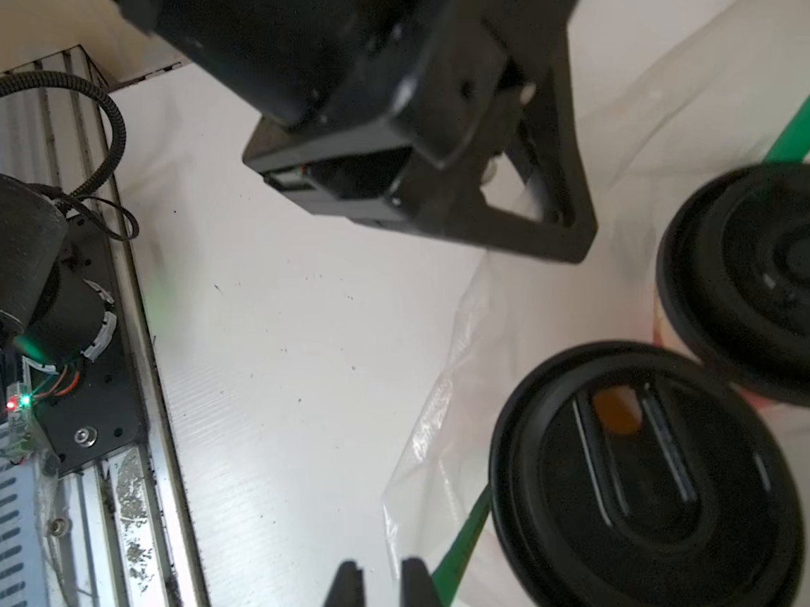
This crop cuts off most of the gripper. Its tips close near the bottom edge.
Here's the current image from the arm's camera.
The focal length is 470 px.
To be level with the lid @ column 645, row 499, the gripper must still advance 4 cm.
I need to move sideways to line up with the lid @ column 645, row 499, and the move is 8 cm to the right.
